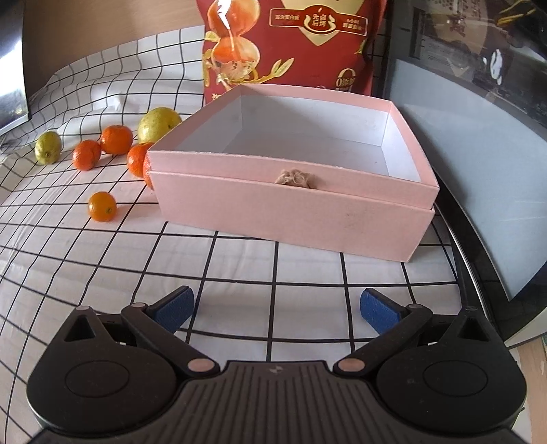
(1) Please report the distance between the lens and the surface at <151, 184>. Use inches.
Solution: 8.4 in
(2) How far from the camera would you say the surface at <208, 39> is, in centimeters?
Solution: 28.8 cm
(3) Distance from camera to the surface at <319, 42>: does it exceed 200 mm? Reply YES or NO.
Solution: YES
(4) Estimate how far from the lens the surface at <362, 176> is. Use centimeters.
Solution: 13.7 cm
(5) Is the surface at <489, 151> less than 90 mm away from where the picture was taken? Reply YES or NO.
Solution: NO
